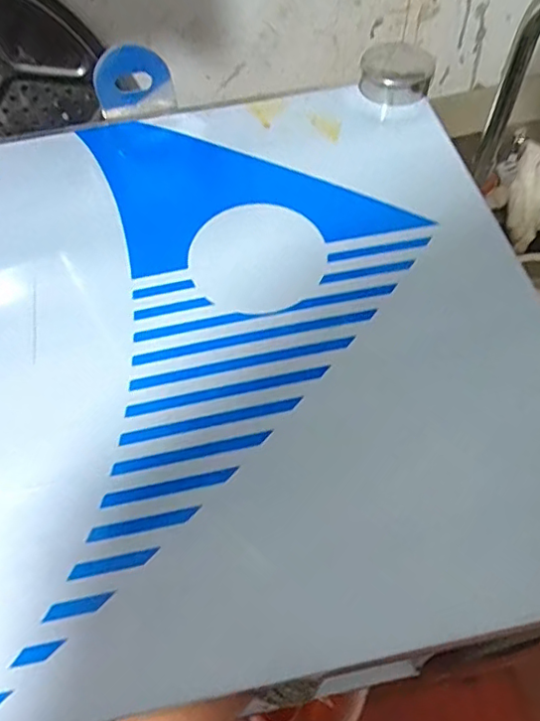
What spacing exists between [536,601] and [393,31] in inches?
25.91

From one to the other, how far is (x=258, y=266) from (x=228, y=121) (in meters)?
0.101

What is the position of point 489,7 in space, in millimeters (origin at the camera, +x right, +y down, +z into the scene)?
(254, -408, 666)

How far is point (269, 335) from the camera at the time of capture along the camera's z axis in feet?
0.767

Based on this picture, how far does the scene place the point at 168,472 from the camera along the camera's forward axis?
206 millimetres

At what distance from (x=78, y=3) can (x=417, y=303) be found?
1.667 feet

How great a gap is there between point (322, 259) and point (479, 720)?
4.152 feet

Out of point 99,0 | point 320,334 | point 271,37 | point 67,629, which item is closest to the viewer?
point 67,629

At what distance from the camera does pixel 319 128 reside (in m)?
0.298

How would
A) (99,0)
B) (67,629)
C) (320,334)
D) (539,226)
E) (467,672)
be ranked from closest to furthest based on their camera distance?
(67,629) < (320,334) < (99,0) < (539,226) < (467,672)

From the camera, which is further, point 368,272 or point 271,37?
point 271,37

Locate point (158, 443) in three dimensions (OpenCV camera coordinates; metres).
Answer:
(-0.041, 0.030, 0.212)

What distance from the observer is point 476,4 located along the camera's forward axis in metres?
0.658

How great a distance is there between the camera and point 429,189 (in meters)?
0.272

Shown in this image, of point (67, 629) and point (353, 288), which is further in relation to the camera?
point (353, 288)

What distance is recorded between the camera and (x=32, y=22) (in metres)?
0.574

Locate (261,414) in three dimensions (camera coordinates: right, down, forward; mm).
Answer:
(-3, 20, 215)

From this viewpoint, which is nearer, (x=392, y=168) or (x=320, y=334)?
(x=320, y=334)

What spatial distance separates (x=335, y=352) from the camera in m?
0.227

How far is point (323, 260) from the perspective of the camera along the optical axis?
251mm

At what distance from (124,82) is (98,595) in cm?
24.8

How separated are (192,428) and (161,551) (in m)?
0.045

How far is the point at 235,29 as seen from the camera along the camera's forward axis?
608 millimetres
